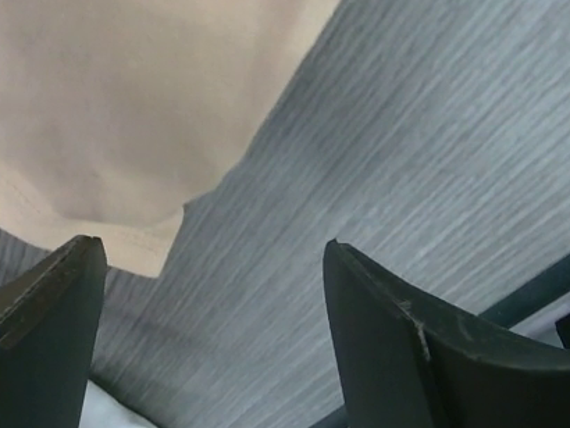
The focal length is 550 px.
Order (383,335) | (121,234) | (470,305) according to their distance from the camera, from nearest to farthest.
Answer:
(383,335), (121,234), (470,305)

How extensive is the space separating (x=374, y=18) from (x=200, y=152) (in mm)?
55

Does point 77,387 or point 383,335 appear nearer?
point 383,335

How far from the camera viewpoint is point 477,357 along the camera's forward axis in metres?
0.071

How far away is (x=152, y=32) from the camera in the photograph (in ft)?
0.396

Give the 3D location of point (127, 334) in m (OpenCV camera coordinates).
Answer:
(-0.063, 0.048, 0.214)

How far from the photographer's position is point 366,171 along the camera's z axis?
6.07 inches

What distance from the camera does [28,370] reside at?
88 millimetres

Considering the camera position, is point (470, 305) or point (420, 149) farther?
point (470, 305)

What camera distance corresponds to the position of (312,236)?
0.173m

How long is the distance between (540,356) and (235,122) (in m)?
0.088

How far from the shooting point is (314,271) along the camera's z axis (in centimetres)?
18.5

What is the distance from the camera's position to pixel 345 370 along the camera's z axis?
128mm

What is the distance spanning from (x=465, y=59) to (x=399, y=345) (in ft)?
0.241

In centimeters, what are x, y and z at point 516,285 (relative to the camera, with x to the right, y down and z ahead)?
(7.5, 2.3, 18.7)

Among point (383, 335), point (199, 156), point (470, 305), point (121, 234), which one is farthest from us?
point (470, 305)

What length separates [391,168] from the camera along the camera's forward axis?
15.3 centimetres

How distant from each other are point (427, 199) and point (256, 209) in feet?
0.162

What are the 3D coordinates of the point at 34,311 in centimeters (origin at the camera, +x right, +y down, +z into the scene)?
(-4.3, 1.7, 9.0)

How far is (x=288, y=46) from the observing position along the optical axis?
0.120 m

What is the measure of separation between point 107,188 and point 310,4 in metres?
0.080

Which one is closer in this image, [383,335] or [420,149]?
[383,335]
